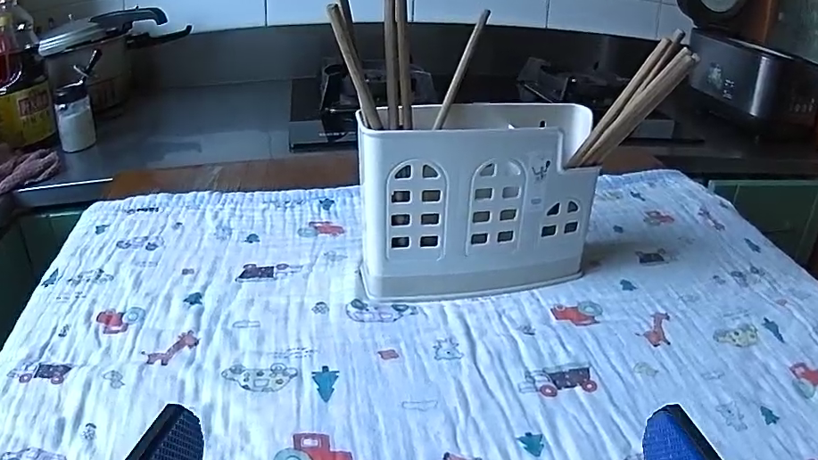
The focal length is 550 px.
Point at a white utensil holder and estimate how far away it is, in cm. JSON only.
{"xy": [474, 204], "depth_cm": 41.3}
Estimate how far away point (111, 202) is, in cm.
58.0
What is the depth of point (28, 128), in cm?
73.5
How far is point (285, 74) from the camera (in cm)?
114.5
